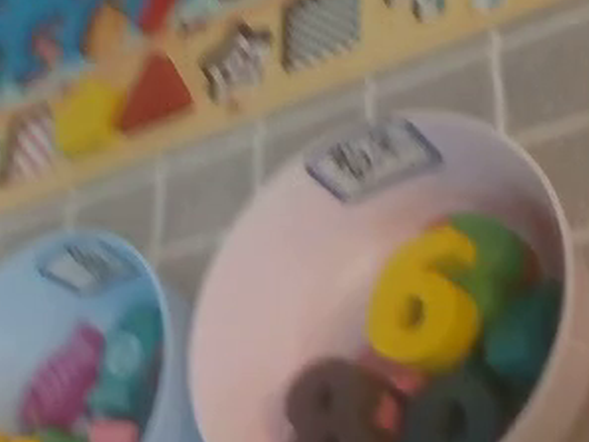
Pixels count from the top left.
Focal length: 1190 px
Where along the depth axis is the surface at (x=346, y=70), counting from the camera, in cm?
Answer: ~42.4 centimeters.
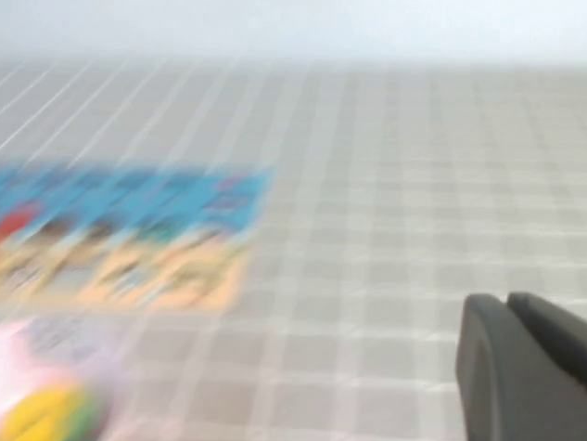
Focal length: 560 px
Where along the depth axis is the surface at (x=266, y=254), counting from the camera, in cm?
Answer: ~43.9 centimeters.
